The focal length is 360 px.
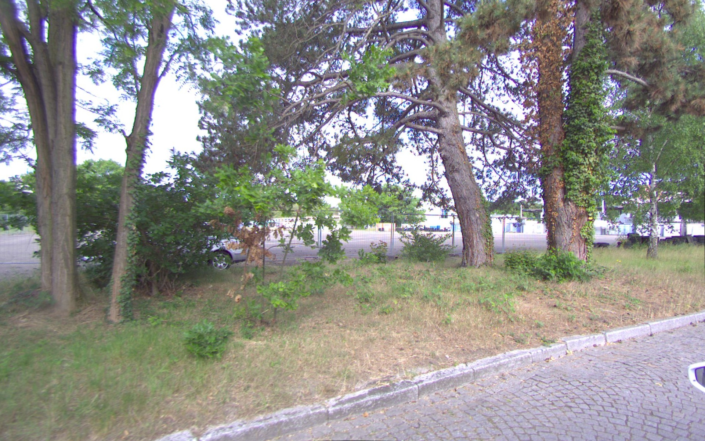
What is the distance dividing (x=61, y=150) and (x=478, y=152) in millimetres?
12622

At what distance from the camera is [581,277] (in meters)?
7.78

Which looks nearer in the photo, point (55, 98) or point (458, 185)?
point (55, 98)

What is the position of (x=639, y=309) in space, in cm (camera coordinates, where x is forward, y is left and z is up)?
(615, -483, -142)

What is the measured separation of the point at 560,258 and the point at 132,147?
8473mm

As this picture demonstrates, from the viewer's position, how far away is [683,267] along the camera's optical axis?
1004cm

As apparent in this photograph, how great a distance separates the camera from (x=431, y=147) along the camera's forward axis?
14.1m

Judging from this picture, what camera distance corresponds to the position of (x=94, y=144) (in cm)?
811

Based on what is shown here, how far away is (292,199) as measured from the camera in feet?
13.3

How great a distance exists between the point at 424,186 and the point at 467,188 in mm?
6410

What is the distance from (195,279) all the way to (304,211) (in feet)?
15.5

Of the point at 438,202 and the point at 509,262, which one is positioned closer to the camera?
the point at 509,262

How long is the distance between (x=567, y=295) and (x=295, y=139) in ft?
32.9

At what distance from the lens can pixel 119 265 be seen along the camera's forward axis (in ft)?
15.4

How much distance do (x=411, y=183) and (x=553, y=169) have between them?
8026mm

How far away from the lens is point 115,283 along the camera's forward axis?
4670mm

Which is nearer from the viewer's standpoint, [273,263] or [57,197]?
[57,197]

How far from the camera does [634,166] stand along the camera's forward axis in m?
15.5

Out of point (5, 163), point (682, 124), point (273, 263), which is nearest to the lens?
point (5, 163)

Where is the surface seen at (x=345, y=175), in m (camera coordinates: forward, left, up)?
(16.61, 0.44, 2.10)

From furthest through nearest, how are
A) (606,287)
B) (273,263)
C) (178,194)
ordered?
(273,263) > (606,287) > (178,194)

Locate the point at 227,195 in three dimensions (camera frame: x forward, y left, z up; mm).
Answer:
(4173, 1477, 309)

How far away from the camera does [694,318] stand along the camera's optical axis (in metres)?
6.38
